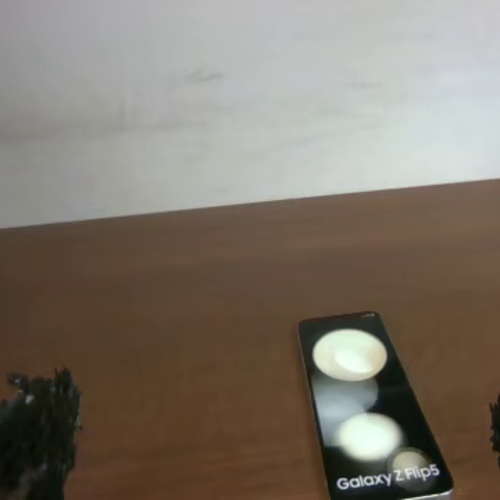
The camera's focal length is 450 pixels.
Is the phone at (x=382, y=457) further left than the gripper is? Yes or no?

No

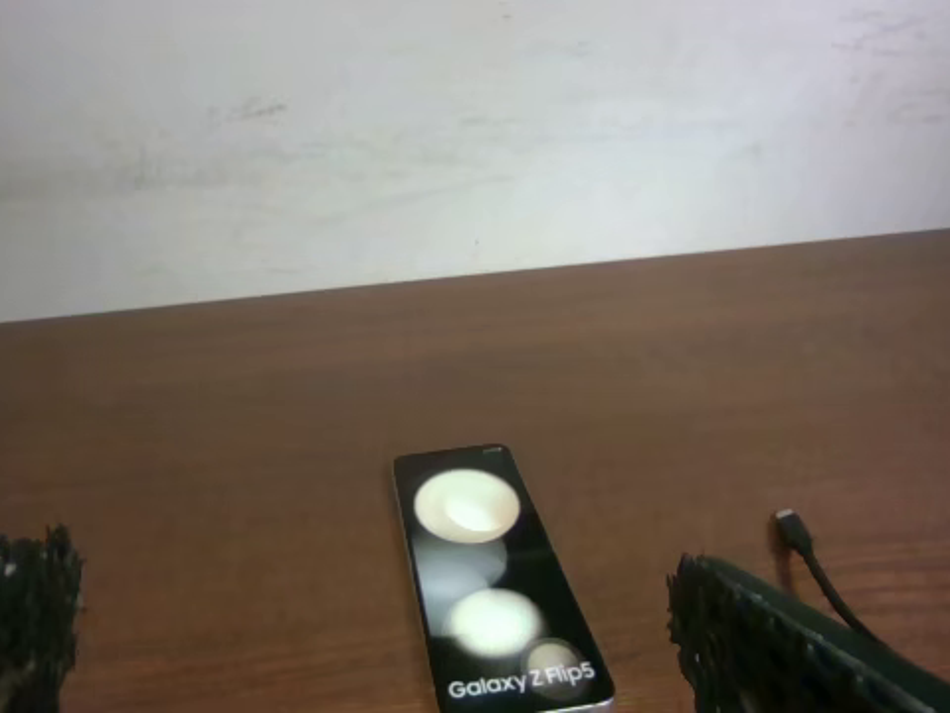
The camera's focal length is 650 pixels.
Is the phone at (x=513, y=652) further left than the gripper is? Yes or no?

No

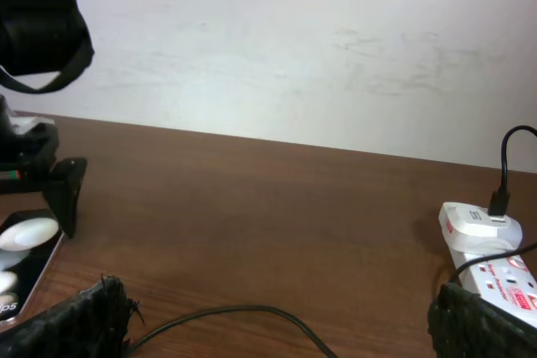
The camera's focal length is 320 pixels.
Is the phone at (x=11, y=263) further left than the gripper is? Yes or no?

Yes

